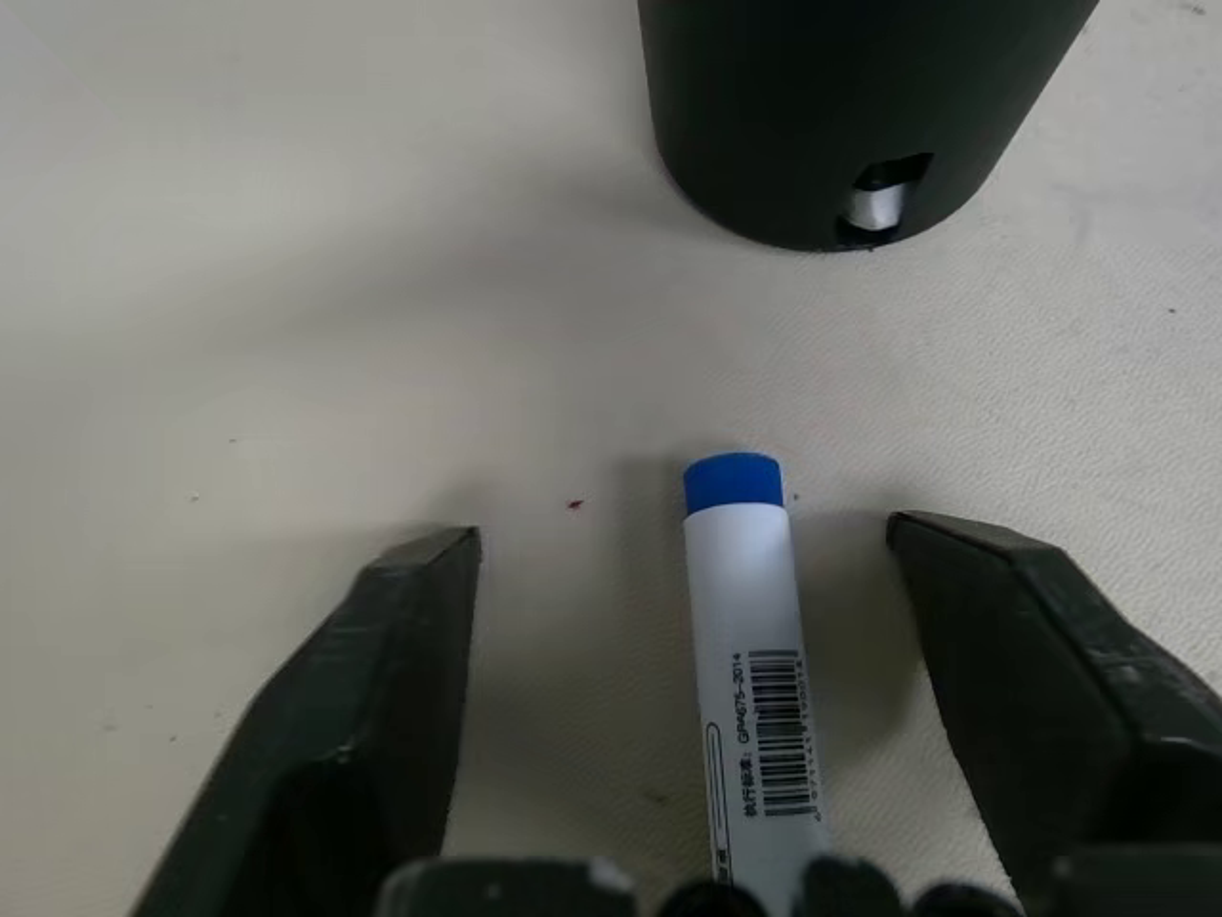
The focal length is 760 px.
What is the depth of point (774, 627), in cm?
8.9
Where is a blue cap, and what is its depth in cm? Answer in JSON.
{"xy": [722, 478], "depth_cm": 9.6}
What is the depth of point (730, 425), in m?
0.11
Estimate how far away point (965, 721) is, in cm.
7.9
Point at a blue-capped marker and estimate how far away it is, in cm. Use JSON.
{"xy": [760, 763], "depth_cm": 8.4}
